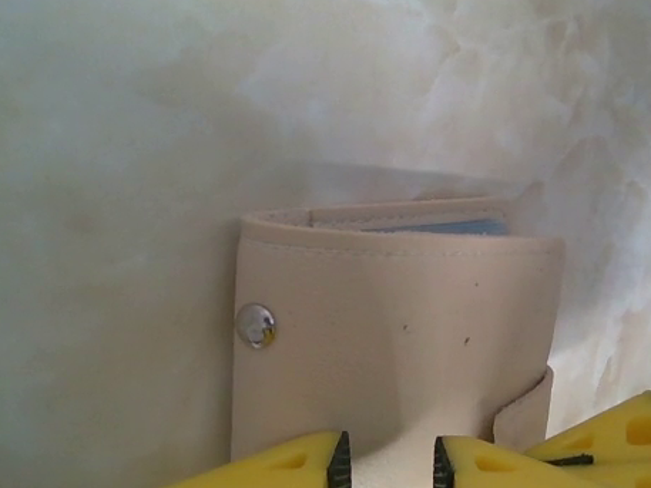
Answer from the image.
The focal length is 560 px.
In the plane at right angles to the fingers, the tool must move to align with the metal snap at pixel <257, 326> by 2.1 cm left and 2.5 cm up.
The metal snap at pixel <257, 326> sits 8.4 cm from the camera.
